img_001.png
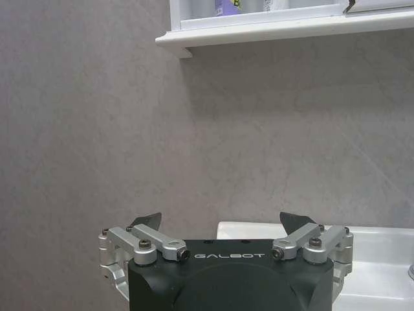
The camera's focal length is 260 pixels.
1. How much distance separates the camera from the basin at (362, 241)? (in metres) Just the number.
0.505
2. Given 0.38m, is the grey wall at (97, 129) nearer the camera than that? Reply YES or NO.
NO.
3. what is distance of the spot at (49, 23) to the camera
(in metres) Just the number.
0.544
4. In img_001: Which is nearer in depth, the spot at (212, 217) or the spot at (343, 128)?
spot at (343, 128)
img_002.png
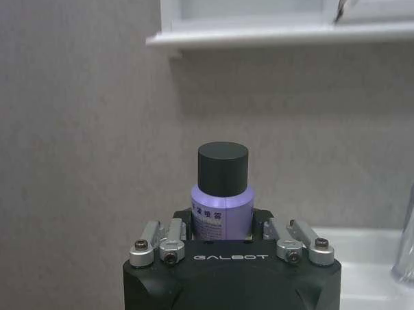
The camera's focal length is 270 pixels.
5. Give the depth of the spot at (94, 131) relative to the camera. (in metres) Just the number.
0.556
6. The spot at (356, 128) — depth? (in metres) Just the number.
0.502
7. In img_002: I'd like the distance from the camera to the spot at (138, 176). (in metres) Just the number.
0.578
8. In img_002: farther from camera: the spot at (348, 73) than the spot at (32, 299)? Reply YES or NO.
NO.
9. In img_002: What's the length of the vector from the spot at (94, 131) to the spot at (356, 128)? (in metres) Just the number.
0.518
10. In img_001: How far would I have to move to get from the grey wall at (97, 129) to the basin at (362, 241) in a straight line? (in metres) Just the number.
0.618
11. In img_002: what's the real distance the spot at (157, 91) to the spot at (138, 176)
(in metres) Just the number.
0.187
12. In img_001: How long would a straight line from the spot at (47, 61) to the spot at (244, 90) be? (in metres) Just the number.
0.443
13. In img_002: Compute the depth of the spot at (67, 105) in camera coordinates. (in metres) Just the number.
0.544
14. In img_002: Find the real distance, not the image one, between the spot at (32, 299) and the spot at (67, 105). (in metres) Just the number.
0.532
